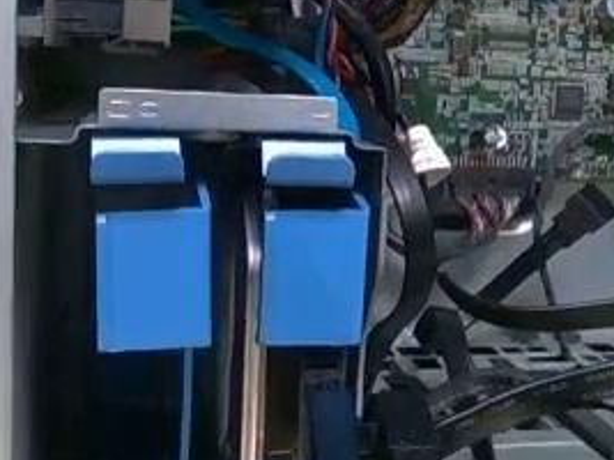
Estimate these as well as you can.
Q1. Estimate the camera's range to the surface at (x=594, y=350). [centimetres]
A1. 34.0 centimetres

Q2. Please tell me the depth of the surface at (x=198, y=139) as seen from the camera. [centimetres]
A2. 17.1 centimetres

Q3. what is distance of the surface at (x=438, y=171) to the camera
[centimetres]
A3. 31.0 centimetres

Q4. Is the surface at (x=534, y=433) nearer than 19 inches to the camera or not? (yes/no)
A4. Yes

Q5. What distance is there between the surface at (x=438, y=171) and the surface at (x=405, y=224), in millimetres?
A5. 102 millimetres

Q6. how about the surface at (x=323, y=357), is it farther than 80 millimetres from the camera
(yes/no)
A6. Yes

